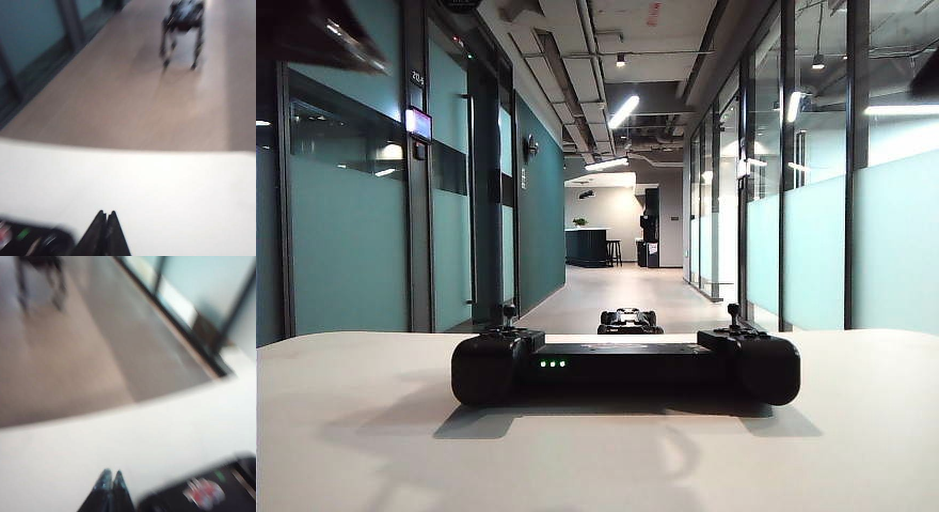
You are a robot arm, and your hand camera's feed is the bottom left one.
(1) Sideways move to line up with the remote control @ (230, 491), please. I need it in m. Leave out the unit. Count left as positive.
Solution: -0.133
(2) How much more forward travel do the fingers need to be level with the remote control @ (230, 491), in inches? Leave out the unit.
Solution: 6.1
